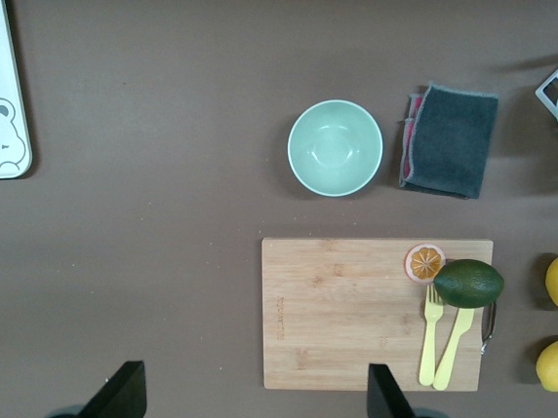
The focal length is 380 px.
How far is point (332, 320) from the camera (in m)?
0.56
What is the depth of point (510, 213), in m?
0.54
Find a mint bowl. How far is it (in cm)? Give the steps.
Position in the image: (334, 146)
Edges: (335, 99), (335, 196)
Apparent size = 196 - 99 = 97 px
Physical size ≈ 12.1 cm
Depth = focal length * physical size / apparent size = 380 * 12.1 / 97 = 47.4 cm
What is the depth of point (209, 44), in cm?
51.2
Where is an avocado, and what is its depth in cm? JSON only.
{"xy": [468, 283], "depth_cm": 48.4}
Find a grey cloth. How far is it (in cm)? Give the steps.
Position in the image: (449, 139)
Edges: (437, 192), (456, 89)
Apparent size = sqrt((456 - 437)^2 + (192 - 89)^2) = 105 px
Physical size ≈ 13.8 cm
Depth = focal length * physical size / apparent size = 380 * 13.8 / 105 = 49.9 cm
